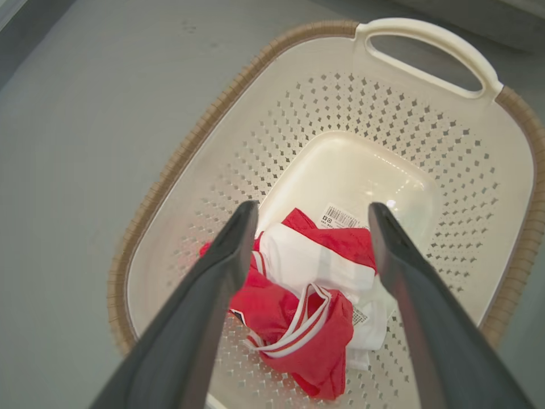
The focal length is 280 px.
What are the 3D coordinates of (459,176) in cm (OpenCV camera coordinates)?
(18.8, -2.8, 25.8)

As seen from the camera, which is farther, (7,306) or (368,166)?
(7,306)

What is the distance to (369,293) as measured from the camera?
0.982ft

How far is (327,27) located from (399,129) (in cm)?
12.9

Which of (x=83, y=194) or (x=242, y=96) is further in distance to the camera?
(x=83, y=194)

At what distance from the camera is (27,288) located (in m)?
0.416

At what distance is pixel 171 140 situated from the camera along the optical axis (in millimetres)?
409

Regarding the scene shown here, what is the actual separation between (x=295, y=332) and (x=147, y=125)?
0.353m

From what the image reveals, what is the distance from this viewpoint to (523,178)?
176 millimetres

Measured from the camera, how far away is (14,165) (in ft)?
1.520

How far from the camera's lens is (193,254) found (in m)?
0.274

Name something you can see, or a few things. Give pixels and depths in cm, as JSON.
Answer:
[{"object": "crumpled red-and-white striped fabric clothing", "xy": [305, 295], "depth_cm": 24.8}, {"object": "cream perforated plastic basket", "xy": [452, 171], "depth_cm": 26.5}]

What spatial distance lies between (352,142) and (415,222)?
12.4 cm

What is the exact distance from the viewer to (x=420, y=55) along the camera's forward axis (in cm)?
35.0

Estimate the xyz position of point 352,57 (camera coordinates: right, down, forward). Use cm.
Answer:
(6.9, -12.7, 22.8)

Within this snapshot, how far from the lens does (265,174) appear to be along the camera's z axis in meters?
0.318

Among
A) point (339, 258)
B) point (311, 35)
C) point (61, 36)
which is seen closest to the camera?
point (311, 35)

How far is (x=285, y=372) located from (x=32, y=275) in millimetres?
395
